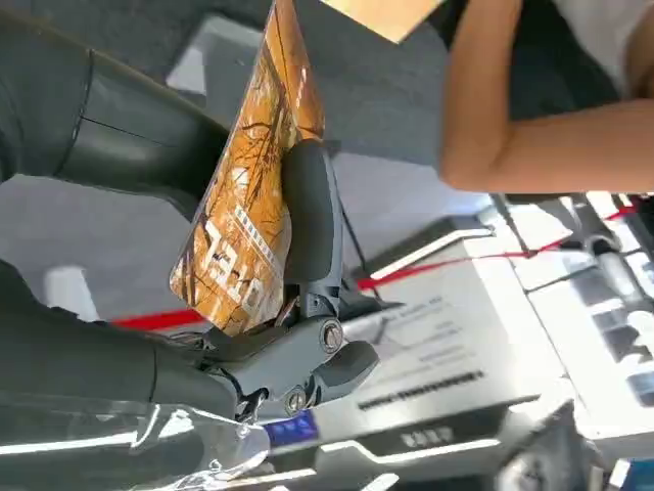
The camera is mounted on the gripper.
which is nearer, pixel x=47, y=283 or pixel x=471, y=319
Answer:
Pixel x=47, y=283
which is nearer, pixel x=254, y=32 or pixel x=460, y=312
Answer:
Pixel x=254, y=32
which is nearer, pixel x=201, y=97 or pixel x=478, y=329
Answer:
Pixel x=201, y=97
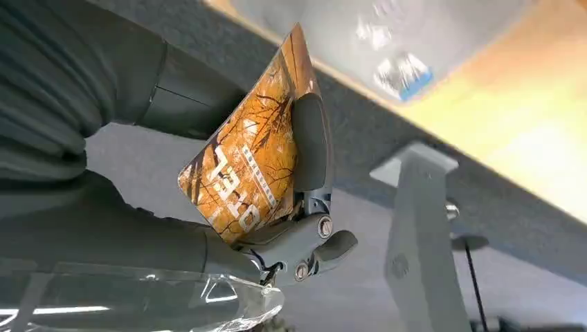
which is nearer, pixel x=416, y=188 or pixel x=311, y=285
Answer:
Pixel x=416, y=188
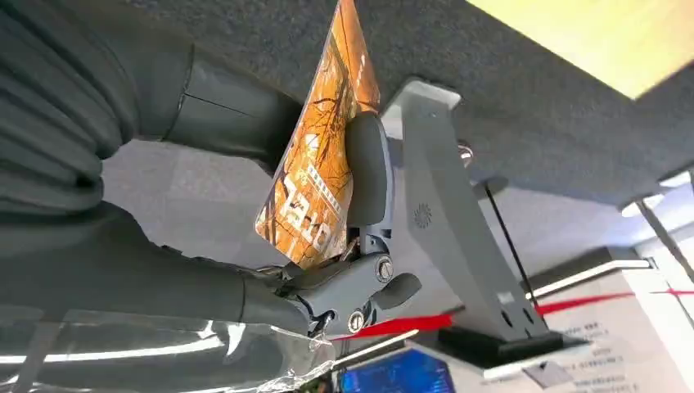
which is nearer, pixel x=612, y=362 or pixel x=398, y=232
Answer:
Pixel x=398, y=232
